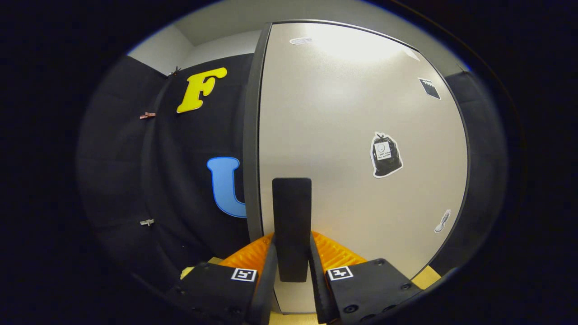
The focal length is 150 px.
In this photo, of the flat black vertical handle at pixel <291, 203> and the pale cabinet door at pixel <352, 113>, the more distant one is the pale cabinet door.
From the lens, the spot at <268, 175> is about 0.140 meters away.
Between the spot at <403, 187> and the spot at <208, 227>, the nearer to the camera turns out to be the spot at <403, 187>.
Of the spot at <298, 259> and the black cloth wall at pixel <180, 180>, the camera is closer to the spot at <298, 259>.
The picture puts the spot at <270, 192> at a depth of 0.141 meters.
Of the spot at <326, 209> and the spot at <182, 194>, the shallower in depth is the spot at <326, 209>.
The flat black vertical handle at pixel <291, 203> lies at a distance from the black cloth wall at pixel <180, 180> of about 0.703 meters.
